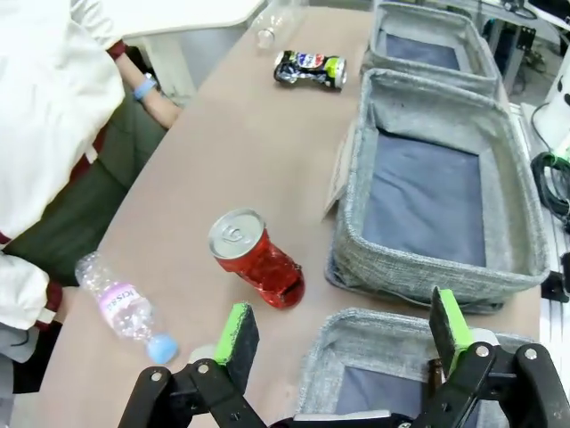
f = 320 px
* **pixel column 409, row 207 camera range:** 384 mm
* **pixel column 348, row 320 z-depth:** 259 mm
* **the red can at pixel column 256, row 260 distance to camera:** 262 mm
